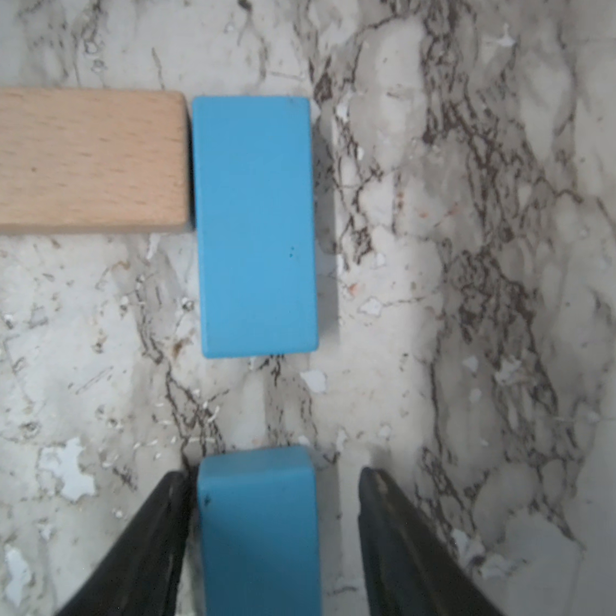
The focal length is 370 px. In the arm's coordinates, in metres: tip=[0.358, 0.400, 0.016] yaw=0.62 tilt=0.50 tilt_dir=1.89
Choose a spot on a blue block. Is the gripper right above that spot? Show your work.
Blue block: at (254, 224)
Going straight down, the gripper lands at: (269, 495)
Offset right in the picture ≈ -0.005 m
Offset up in the picture ≈ 0.064 m
Picture right, in the arm's axes = (cos(yaw), sin(yaw)) = (cos(0.62), sin(0.62)) = (0.814, 0.581)
Picture up, in the arm's axes = (-sin(yaw), cos(yaw)) = (-0.581, 0.814)
Move = offset right · picture right + offset up · picture up = -0.005 · (0.814, 0.581) + 0.064 · (-0.581, 0.814) = (-0.041, 0.049) m
New position = tip + move = (0.358, 0.400) + (-0.041, 0.049) = (0.317, 0.449) m
Distance to move = √((-0.041)² + 0.049²) = 0.064 m
Lined up (within 0.02 m)? 0.064 ≥ 0.02, so no
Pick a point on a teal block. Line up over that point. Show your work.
Teal block: at (259, 527)
Going straight down, the gripper lands at: (269, 495)
Offset right in the picture ≈ -0.004 m
Offset up in the picture ≈ -0.003 m
Picture right, in the arm's axes = (cos(yaw), sin(yaw)) = (cos(0.62), sin(0.62)) = (0.814, 0.581)
Picture up, in the arm's axes = (-sin(yaw), cos(yaw)) = (-0.581, 0.814)
Move = offset right · picture right + offset up · picture up = -0.004 · (0.814, 0.581) + (-0.003) · (-0.581, 0.814) = (-0.002, -0.005) m
New position = tip + move = (0.358, 0.400) + (-0.002, -0.005) = (0.356, 0.395) m
Distance to move = √((-0.002)² + (-0.005)²) = 0.005 m
Lined up before the move (within 0.02 m)? 0.005 < 0.02, so yes
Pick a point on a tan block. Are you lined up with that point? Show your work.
Tan block: at (44, 159)
Going straight down, the gripper lands at: (269, 495)
Offset right in the picture ≈ -0.051 m
Offset up in the picture ≈ 0.076 m
Picture right, in the arm's axes = (cos(yaw), sin(yaw)) = (cos(0.62), sin(0.62)) = (0.814, 0.581)
Picture up, in the arm's axes = (-sin(yaw), cos(yaw)) = (-0.581, 0.814)
Move = offset right · picture right + offset up · picture up = -0.051 · (0.814, 0.581) + 0.076 · (-0.581, 0.814) = (-0.086, 0.032) m
New position = tip + move = (0.358, 0.400) + (-0.086, 0.032) = (0.272, 0.432) m
Distance to move = √((-0.086)² + 0.032²) = 0.092 m
Lined up (within 0.02 m)? 0.092 ≥ 0.02, so no
